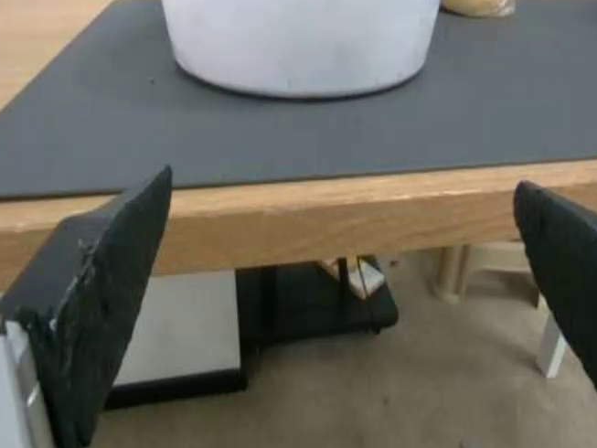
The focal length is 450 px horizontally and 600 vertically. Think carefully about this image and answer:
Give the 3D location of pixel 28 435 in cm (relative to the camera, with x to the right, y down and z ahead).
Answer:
(-4.0, 2.4, 6.7)

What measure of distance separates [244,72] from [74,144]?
0.335 feet

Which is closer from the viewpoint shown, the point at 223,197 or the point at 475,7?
the point at 223,197

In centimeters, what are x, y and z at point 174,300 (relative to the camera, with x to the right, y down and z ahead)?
(-28.6, 13.2, 104.0)

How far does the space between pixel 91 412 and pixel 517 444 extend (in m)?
1.151

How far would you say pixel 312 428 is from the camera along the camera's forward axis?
106.6 centimetres

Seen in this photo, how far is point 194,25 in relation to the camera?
0.905 feet

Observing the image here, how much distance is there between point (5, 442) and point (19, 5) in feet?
1.838

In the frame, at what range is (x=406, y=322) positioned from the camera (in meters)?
1.308

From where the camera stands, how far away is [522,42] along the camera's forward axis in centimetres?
41.3

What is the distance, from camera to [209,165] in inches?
9.03

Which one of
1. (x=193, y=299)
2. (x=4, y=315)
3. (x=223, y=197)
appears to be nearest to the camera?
(x=4, y=315)

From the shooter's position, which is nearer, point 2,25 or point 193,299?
point 2,25

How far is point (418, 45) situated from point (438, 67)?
0.056 metres

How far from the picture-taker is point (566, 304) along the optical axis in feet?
0.344

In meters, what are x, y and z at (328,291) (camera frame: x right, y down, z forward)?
(0.091, 0.147, 1.312)

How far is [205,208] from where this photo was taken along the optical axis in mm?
212

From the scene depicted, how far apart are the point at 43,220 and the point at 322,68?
165 millimetres

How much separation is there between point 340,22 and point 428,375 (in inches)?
41.07

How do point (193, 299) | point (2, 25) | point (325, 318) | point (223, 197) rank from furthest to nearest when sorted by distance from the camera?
point (325, 318), point (193, 299), point (2, 25), point (223, 197)

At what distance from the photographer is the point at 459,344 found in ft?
4.109

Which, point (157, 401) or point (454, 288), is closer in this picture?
point (157, 401)

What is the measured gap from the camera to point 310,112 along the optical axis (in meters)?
0.278
